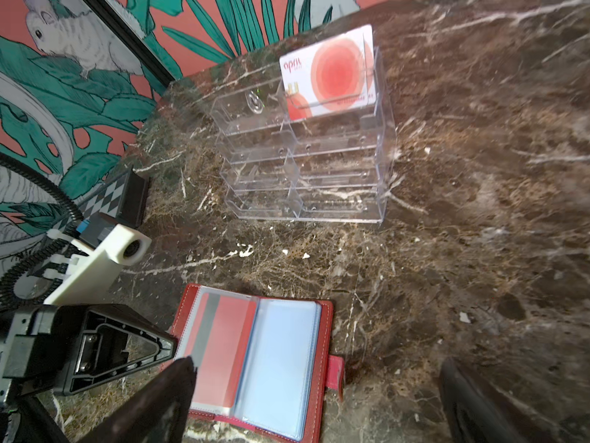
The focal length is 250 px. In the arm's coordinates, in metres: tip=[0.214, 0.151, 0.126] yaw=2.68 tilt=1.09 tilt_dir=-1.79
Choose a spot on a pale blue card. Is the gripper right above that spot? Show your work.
Pale blue card: at (277, 360)
Spot straight below the gripper: (379, 384)
Offset right in the image ≈ -0.085 m
Offset up in the image ≈ 0.019 m
Image right, in the arm's axes = (cos(yaw), sin(yaw)) = (cos(2.68), sin(2.68)) = (-0.895, 0.445)
Image up, in the arm's axes = (-sin(yaw), cos(yaw)) = (-0.445, -0.895)
Move = offset right × image right + offset up × image up = -0.085 × (-0.895, 0.445) + 0.019 × (-0.445, -0.895) = (0.068, -0.055) m
Target = tip + move = (0.214, 0.151) + (0.068, -0.055) = (0.282, 0.096) m
Distance to move = √(0.068² + (-0.055)²) = 0.087 m
Lined up (within 0.02 m)? 0.087 ≥ 0.02, so no
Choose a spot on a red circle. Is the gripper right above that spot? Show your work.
Red circle: at (328, 73)
Spot straight below the gripper: (379, 384)
Offset right in the image ≈ 0.008 m (as if seen from straight overhead; perspective puts the point's pixel left of the landing spot)
Offset up in the image ≈ 0.229 m
Image right, in the arm's axes = (cos(yaw), sin(yaw)) = (cos(2.68), sin(2.68)) = (-0.895, 0.445)
Image up, in the arm's axes = (-sin(yaw), cos(yaw)) = (-0.445, -0.895)
Move = offset right × image right + offset up × image up = 0.008 × (-0.895, 0.445) + 0.229 × (-0.445, -0.895) = (-0.109, -0.201) m
Target = tip + move = (0.214, 0.151) + (-0.109, -0.201) = (0.105, -0.050) m
Distance to move = √((-0.109)² + (-0.201)²) = 0.229 m
Lined up (within 0.02 m)? 0.229 ≥ 0.02, so no
